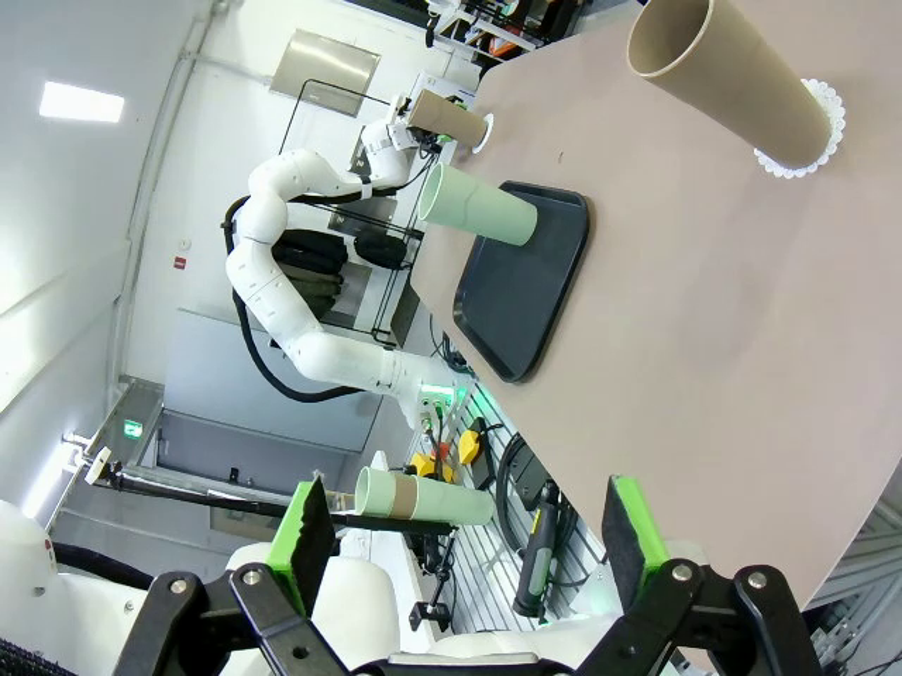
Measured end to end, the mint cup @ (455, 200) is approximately 175 mm.
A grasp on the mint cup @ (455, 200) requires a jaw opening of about 72 mm.
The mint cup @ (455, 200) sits 665 mm from the camera.
